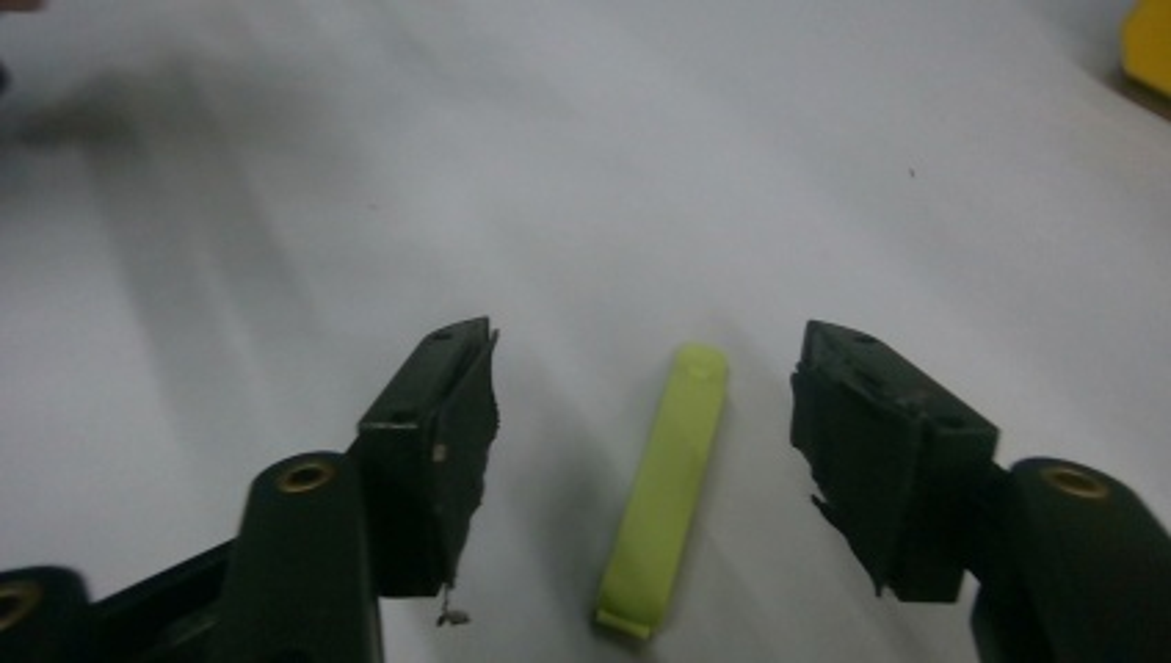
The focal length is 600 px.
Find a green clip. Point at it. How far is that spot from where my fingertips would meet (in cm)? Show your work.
Where the fingertips would meet: at (632, 366), depth ≈ 11.2 cm
Green clip: at (666, 490), depth ≈ 12.4 cm
Ahead = object depth - fingertip depth = 12.4 - 11.2 = 1.2 cm
Right of the fingertips ≈ 0.8 cm
Down from the fingertips ≈ 2.6 cm
Distance = √(ahead² + right² + down²) = √(1.2² + 0.8² + 2.6²) = 3.0 cm
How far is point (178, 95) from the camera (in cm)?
20.2
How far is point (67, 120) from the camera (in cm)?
19.5
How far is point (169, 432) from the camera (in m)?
0.140
